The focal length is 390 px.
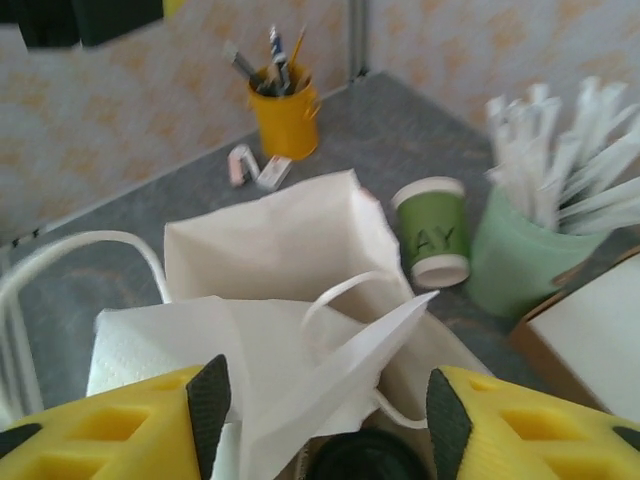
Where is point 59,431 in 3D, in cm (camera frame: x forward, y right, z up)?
(6.2, -4.2, -3.1)

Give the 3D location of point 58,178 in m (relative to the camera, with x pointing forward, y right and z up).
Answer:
(0.611, -0.419, 0.092)

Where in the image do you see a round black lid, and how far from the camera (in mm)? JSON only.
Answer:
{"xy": [365, 463], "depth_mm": 266}

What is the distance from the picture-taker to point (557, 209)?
1.055 ft

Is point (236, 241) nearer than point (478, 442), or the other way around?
point (478, 442)

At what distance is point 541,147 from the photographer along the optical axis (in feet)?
0.971

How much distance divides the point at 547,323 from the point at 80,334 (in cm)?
53.1

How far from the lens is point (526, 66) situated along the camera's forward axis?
0.516m

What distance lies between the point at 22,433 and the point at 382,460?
255mm

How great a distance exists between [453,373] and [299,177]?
537 millimetres

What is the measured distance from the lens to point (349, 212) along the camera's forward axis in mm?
245

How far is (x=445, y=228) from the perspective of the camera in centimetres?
44.0

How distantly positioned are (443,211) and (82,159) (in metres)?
0.554

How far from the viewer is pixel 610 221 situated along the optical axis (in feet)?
0.992

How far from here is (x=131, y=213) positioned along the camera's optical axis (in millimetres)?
584

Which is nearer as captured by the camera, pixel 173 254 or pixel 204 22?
pixel 173 254

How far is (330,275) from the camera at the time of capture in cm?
27.6

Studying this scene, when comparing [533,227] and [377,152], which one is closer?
[533,227]

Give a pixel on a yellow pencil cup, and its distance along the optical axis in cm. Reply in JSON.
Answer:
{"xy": [282, 114], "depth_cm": 55.3}
